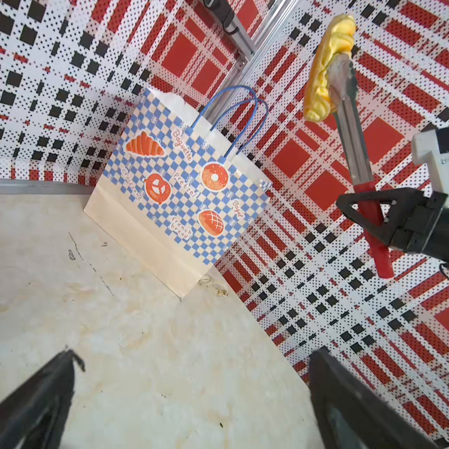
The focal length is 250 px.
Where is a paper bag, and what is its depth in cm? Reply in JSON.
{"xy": [177, 195], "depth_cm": 46.3}
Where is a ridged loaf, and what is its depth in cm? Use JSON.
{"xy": [329, 66], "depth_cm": 34.0}
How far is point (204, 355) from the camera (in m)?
0.48
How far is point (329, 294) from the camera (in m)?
0.63
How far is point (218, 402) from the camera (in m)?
0.43
